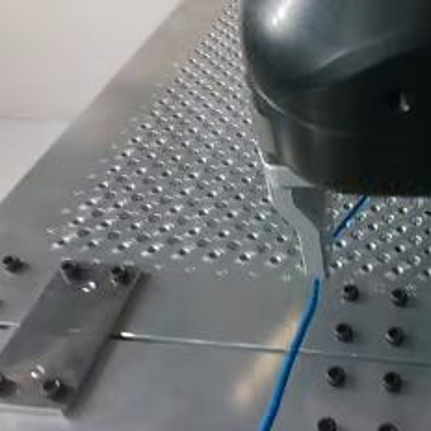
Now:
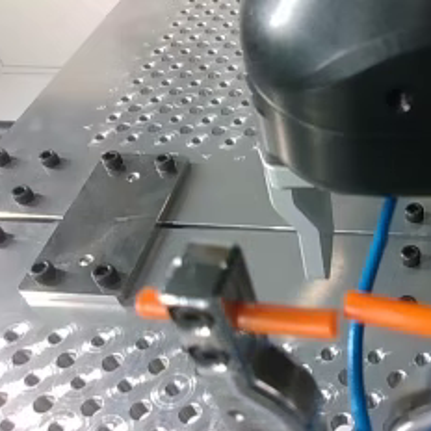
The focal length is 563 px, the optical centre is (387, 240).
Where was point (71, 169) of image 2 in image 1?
[31, 274]
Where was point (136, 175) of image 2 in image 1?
[92, 285]
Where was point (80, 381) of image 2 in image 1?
out of view
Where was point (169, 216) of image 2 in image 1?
[120, 328]
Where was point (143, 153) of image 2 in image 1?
[101, 261]
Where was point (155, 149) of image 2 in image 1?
[112, 257]
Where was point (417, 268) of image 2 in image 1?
[341, 387]
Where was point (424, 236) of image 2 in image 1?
[350, 356]
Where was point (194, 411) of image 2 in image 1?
out of view
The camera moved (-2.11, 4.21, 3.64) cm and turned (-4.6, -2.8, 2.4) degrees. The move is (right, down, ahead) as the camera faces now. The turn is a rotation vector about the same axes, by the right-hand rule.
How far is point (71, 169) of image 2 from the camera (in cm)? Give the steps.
Match in image 1: (31, 274)
Lens distortion: small
Without the rotation = (31, 274) rotated by (4.6, 2.8, -2.4) degrees = (70, 242)
Shift in y = 242 − 169 = 73 px
Pixels from centre = 242 − 240 = 2 px
Depth = (focal length × move down − pixels from centre × move ahead) / shift = (563 × 4.21 − 2 × 3.64) / 73 = (2370.23 − 7.28) / 73 = 2362.95 / 73 = 32.4 cm
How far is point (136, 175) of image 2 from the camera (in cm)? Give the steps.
Match in image 1: (92, 285)
Lens distortion: small
Without the rotation = (92, 285) rotated by (4.6, 2.8, -2.4) degrees = (128, 251)
Shift in y = 251 − 175 = 76 px
Pixels from centre = 251 − 240 = 11 px
Depth = (focal length × move down − pixels from centre × move ahead) / shift = (563 × 4.21 − 11 × 3.64) / 76 = (2370.23 − 40.04) / 76 = 2330.19 / 76 = 30.7 cm
